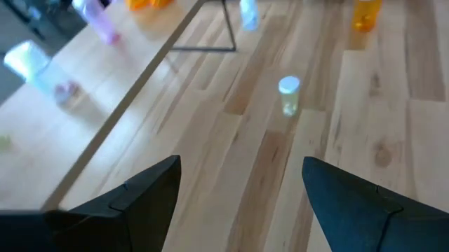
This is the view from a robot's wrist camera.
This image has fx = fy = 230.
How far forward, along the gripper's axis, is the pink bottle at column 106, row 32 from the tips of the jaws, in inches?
9.6 in.
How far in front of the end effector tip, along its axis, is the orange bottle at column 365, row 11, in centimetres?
34.2 cm.
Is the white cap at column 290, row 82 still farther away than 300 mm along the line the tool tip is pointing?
No.
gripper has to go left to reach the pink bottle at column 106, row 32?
Yes.
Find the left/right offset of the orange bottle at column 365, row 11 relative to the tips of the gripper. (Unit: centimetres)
Right 23.2 cm.
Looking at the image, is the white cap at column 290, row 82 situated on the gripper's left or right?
Right.
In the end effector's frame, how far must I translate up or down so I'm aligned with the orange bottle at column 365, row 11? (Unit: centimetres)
Up 11.3 cm.
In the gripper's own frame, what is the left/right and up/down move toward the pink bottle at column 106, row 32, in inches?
Left 7.0 in, up 2.9 in.
